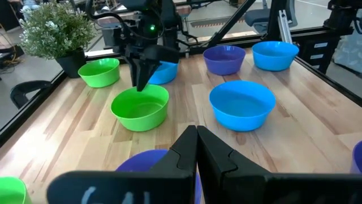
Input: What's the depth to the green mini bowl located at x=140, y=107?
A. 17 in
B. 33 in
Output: A
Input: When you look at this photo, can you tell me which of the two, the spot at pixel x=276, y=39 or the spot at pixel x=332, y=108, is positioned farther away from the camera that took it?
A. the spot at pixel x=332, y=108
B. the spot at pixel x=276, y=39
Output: B
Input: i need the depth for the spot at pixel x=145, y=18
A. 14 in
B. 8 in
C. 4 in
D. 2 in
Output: A
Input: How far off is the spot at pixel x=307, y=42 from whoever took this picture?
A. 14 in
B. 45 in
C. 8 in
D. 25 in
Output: D
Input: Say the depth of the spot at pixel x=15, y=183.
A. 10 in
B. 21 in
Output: A
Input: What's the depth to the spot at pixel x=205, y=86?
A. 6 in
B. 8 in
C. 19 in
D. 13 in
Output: C
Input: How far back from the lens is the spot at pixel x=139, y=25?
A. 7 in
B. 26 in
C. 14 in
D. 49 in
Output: C
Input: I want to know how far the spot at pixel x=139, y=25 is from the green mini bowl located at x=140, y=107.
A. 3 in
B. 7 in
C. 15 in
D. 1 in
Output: B
